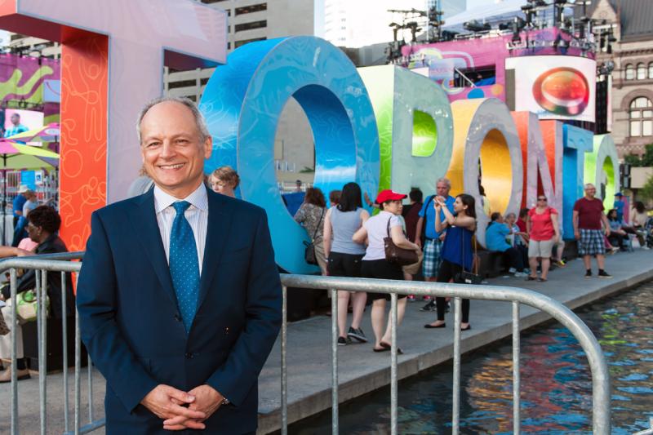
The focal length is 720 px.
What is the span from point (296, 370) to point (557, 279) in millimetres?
8960

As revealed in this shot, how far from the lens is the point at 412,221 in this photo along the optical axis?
10.7m

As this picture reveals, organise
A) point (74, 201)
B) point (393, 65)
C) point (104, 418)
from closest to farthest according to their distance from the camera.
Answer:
point (104, 418) → point (74, 201) → point (393, 65)

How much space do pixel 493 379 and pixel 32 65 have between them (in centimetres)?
4160

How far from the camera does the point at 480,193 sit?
1475 centimetres

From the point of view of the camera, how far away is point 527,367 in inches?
283

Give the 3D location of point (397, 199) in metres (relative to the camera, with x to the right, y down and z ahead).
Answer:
(0.73, -0.18, 7.29)

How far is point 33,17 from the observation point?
20.5 feet

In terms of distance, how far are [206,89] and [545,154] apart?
11596 millimetres

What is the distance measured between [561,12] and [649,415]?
48222 mm

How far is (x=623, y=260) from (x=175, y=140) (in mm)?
17538

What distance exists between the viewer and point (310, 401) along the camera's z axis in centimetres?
546

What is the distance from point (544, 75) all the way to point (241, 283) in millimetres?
46526

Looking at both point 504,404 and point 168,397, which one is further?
point 504,404

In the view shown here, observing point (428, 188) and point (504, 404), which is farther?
point (428, 188)

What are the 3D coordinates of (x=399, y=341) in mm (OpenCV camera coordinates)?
(775, 1317, 7605)

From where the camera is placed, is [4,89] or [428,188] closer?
[428,188]

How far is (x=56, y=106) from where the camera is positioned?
140 feet

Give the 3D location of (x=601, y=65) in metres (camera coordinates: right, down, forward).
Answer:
(20.22, -11.14, 52.59)

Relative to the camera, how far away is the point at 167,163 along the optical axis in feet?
8.17

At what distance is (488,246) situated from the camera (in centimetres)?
1414

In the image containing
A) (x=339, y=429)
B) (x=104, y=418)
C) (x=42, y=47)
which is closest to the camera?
(x=104, y=418)

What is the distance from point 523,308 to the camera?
31.9 ft
